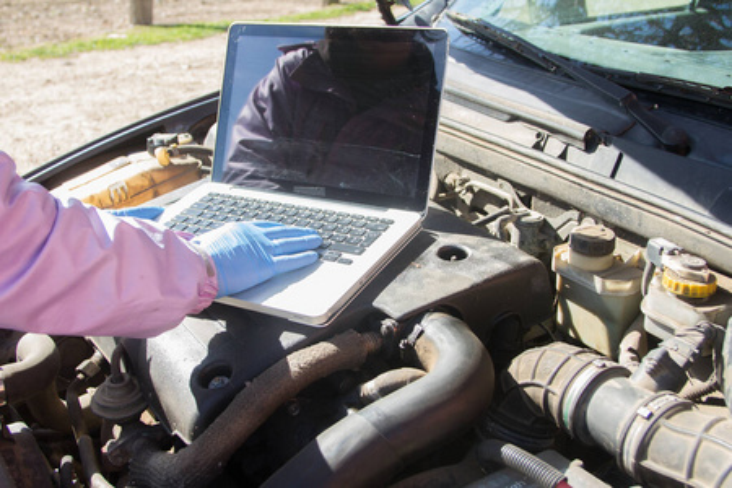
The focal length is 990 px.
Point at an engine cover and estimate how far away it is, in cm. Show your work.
Pixel: (397, 295)
Endpoints: (140, 383), (534, 259)
Apparent size = √((534 - 140)² + (383 - 259)²) = 413 px
Actual size ≈ 49.9 cm
Distance = focal length × actual size / apparent size = 990 × 49.9 / 413 = 119.6 cm
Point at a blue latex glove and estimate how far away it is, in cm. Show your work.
Pixel: (256, 252)
Endpoints: (212, 259), (321, 241)
Apparent size = √((321 - 212)² + (259 - 241)²) = 110 px
Actual size ≈ 13.7 cm
Distance = focal length × actual size / apparent size = 990 × 13.7 / 110 = 123.3 cm
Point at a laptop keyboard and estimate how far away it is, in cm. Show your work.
Pixel: (319, 220)
Endpoints: (176, 215), (379, 235)
Apparent size = √((379 - 176)² + (235 - 215)²) = 204 px
Actual size ≈ 27.8 cm
Distance = focal length × actual size / apparent size = 990 × 27.8 / 204 = 134.9 cm
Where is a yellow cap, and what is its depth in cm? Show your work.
Pixel: (688, 285)
Endpoints: (662, 280), (716, 290)
Apparent size = √((716 - 662)² + (290 - 280)²) = 55 px
Actual size ≈ 6.3 cm
Distance = focal length × actual size / apparent size = 990 × 6.3 / 55 = 113.4 cm
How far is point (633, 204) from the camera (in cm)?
127.0
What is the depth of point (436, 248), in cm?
130.2
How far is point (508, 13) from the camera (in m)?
1.646
